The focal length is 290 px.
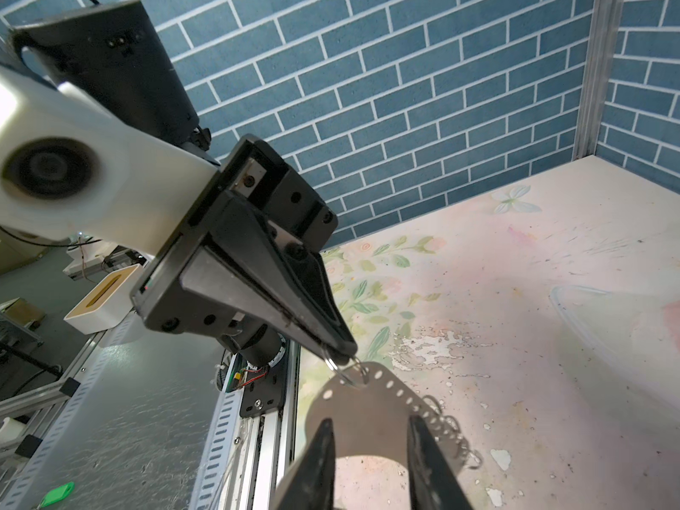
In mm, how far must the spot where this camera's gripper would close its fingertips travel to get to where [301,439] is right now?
359

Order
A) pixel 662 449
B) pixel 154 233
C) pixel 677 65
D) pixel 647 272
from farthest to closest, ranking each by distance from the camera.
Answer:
pixel 677 65 > pixel 647 272 > pixel 662 449 > pixel 154 233

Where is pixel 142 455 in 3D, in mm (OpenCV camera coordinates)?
(-307, 294, 471)

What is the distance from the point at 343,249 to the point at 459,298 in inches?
12.06

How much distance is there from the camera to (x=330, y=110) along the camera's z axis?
600mm

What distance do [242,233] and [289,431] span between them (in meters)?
0.38

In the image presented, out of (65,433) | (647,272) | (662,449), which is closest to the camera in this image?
(662,449)

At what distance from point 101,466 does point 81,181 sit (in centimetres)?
59.4

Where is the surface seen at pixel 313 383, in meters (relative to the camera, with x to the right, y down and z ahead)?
(-0.039, 0.189, 0.449)

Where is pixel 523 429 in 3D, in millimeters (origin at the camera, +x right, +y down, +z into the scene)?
(209, 185, 299)

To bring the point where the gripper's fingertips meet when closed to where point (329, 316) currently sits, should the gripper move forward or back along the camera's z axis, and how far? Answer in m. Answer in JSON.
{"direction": "forward", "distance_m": 0.041}

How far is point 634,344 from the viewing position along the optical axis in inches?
12.40

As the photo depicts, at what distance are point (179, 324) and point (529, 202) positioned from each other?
0.65m

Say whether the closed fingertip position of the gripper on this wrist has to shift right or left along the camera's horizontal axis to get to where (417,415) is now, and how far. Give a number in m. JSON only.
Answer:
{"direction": "right", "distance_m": 0.021}

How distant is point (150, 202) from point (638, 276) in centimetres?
56.9

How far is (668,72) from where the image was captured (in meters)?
0.45

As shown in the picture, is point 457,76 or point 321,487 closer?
point 321,487

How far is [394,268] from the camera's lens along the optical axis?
22.61 inches

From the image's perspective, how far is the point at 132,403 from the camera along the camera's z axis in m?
0.56

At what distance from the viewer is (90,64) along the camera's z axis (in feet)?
0.44

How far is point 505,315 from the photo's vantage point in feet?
1.34

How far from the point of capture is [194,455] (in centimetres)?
43.5

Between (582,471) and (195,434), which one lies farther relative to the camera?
(195,434)

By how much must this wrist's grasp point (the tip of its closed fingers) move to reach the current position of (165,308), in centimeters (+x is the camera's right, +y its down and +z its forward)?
(-8.2, -3.2, 3.8)

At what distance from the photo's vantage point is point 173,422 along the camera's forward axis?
1.624 feet

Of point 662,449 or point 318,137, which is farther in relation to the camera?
point 318,137

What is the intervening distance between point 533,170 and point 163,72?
0.79 m
